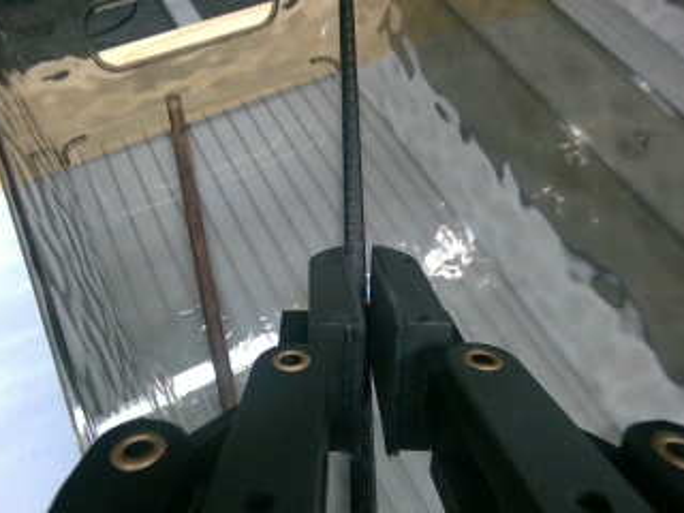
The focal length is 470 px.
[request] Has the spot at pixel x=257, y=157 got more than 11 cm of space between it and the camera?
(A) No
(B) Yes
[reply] (B) Yes
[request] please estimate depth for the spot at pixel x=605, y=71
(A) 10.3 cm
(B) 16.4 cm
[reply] (B) 16.4 cm
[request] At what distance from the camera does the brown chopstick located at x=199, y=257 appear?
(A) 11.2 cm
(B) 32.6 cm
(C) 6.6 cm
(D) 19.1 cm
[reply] (D) 19.1 cm
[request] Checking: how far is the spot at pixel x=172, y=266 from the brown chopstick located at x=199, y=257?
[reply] 1.2 cm
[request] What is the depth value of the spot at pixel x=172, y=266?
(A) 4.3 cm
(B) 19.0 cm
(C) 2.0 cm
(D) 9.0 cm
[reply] (B) 19.0 cm
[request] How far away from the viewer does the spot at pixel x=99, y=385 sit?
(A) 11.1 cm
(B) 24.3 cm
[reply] (A) 11.1 cm
